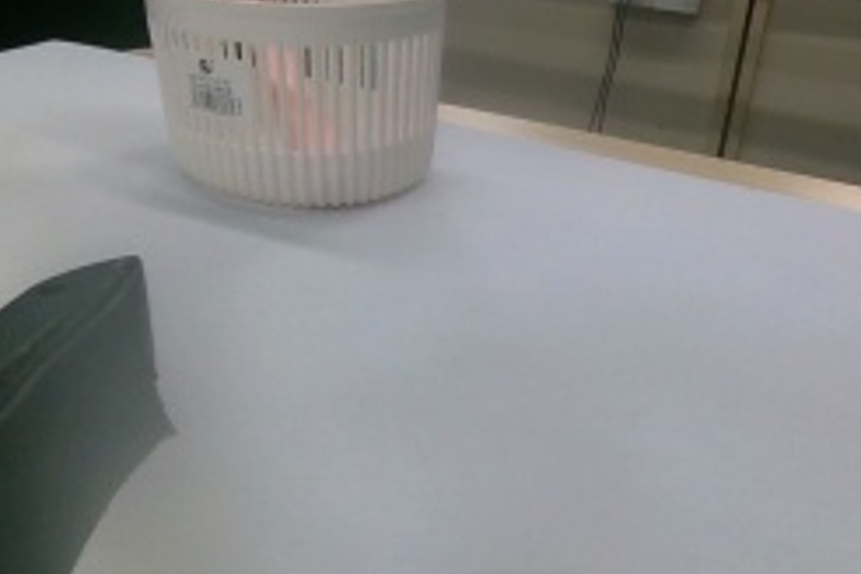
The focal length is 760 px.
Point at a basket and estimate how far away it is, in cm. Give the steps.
Position in the image: (299, 78)
Edge pixels: (159, 66), (442, 17)
Span in pixels = √((442 − 159)² + (66 − 17)²) = 287 px
Real span ≈ 14.0 cm
Depth = focal length × real span / span in pixels = 760 × 14.0 / 287 = 37.1 cm
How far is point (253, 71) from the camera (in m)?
0.342
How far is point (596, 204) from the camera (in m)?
0.396
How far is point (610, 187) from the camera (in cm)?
41.6
